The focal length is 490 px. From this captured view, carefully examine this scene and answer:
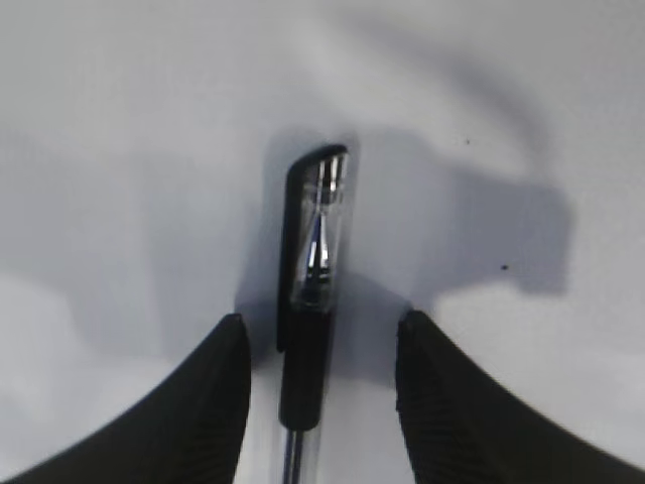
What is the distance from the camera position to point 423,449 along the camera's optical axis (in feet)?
0.312

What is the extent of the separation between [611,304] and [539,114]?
0.048 m

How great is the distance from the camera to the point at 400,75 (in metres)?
0.105

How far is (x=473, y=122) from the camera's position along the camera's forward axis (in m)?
0.107

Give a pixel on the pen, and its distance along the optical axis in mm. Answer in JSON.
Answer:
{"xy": [314, 262], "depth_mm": 112}

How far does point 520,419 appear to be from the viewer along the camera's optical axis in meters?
0.074

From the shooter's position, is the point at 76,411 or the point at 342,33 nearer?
the point at 342,33

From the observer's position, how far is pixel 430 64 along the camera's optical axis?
10.4 centimetres

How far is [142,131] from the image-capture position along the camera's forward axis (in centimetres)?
11.3

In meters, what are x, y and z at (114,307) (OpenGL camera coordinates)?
(-0.053, -0.021, -0.126)

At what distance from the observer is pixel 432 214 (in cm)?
11.3

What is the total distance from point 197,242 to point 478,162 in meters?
0.068

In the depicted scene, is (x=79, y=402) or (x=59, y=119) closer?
(x=59, y=119)

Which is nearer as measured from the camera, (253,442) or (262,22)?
(262,22)

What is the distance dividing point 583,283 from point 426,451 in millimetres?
54

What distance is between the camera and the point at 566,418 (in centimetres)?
12.4

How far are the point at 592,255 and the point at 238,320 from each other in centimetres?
8.1

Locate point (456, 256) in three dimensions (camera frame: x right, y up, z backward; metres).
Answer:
(0.031, -0.008, -0.115)
